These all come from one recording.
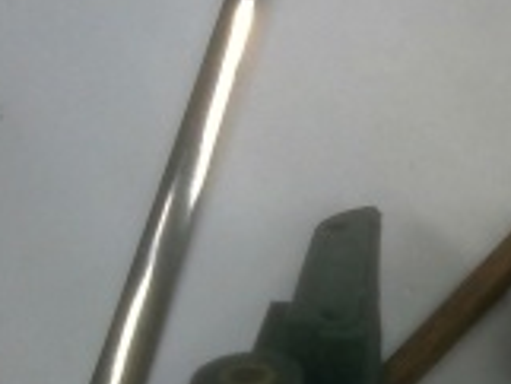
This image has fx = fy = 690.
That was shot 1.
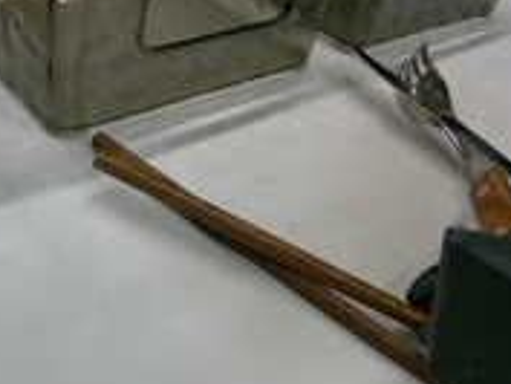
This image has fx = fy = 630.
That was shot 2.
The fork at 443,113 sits 30.0cm from the camera.
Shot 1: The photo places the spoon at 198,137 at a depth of 12.1cm.
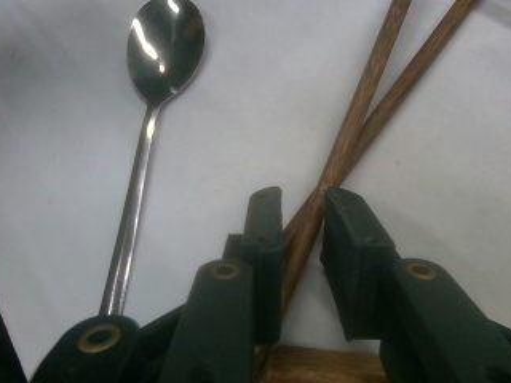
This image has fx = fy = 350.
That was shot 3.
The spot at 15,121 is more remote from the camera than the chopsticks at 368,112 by 3.9cm.
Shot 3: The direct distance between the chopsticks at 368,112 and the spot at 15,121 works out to 16.0cm.
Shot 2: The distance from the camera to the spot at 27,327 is 17.2cm.
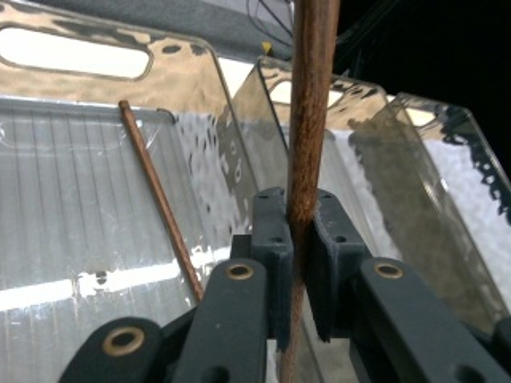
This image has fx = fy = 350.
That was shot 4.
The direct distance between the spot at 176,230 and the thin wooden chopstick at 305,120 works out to 18.0cm.
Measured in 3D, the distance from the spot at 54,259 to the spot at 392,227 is 29.1cm.
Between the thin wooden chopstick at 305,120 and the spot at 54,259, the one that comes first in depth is the thin wooden chopstick at 305,120.
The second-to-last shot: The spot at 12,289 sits 13.4cm from the camera.
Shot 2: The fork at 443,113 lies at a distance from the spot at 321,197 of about 8.2cm.
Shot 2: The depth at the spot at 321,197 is 25.4cm.
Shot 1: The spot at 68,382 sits 11.6cm from the camera.
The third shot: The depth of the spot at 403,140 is 12.3cm.
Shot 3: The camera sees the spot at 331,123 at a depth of 13.1cm.
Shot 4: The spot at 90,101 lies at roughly 25.4cm from the camera.
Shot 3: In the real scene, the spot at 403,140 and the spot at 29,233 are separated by 14.9cm, point to point.
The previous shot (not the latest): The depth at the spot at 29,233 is 14.2cm.
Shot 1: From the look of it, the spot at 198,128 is 12.2cm from the camera.
